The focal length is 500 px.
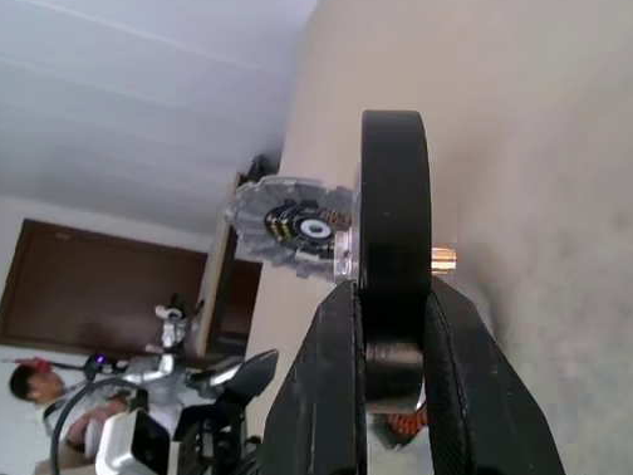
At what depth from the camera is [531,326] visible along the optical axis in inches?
7.72

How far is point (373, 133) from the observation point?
101 millimetres

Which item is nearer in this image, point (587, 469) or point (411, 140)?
point (411, 140)

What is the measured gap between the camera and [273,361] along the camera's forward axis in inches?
14.96

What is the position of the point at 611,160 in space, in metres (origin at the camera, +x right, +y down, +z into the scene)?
(0.105, -0.028, 0.171)

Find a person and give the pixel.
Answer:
(28,385)

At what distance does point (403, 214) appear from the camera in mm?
91

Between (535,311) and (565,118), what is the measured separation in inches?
3.11

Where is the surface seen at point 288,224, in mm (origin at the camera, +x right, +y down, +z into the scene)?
(-14, -8, 257)

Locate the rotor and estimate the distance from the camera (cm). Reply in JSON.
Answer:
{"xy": [394, 209], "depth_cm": 9.2}

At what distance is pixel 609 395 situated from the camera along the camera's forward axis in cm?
15.6

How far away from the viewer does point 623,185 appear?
0.539ft

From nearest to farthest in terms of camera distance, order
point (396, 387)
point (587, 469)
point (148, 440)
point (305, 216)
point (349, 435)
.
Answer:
point (349, 435) → point (396, 387) → point (587, 469) → point (305, 216) → point (148, 440)

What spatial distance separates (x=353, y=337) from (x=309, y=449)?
20 millimetres

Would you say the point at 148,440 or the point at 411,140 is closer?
the point at 411,140

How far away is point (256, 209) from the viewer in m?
0.245

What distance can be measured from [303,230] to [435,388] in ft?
0.609

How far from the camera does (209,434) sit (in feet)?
1.237
